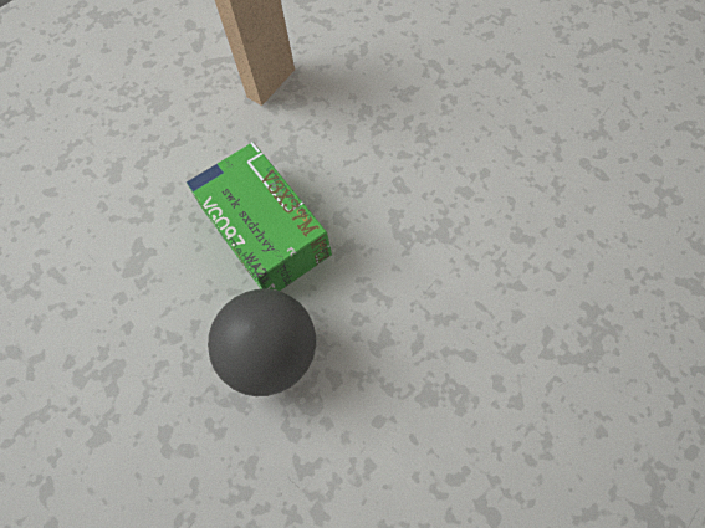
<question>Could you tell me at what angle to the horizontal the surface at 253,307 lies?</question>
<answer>24°</answer>
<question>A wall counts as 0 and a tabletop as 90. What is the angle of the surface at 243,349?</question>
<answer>66°</answer>
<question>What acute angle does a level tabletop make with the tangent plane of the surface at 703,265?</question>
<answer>0°</answer>
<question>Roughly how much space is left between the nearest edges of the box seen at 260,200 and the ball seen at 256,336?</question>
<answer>0.006 meters</answer>
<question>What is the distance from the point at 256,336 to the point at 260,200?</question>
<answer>0.095 meters</answer>
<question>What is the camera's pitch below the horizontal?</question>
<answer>67°</answer>
